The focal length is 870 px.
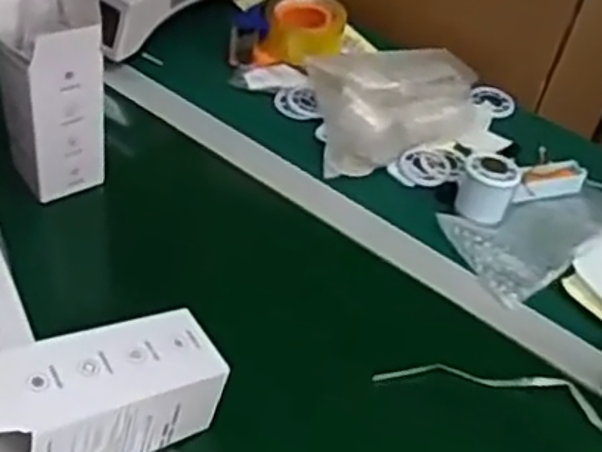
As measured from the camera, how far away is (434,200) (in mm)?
951

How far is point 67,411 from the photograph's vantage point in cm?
61.0

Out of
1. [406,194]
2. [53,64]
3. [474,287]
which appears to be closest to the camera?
[53,64]

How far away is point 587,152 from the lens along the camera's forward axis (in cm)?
104.6

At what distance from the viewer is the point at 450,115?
3.286ft

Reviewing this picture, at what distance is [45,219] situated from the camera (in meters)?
0.97

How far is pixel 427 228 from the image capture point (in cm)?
91.7

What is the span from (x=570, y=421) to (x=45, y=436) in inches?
16.80

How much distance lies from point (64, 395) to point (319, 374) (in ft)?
0.87

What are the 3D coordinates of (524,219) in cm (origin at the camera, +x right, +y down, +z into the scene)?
(22.7, -0.7, 90.0)

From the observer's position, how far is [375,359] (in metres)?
0.80

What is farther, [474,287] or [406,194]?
[406,194]

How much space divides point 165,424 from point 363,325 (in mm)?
223

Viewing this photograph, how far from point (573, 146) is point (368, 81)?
0.883ft

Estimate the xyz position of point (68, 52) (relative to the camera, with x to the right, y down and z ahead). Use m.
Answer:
(-0.210, -0.157, 0.774)

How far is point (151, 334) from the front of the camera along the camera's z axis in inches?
26.83

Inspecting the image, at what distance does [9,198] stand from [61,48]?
0.36 metres

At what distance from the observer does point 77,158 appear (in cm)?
85.8

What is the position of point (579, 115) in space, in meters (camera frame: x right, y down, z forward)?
(0.417, -0.166, 1.325)

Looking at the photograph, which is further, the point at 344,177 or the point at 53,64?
the point at 344,177

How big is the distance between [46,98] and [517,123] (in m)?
0.56

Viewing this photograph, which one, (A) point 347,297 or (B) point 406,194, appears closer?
(A) point 347,297

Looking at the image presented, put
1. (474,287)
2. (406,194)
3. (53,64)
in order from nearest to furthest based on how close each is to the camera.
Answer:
(53,64) < (474,287) < (406,194)
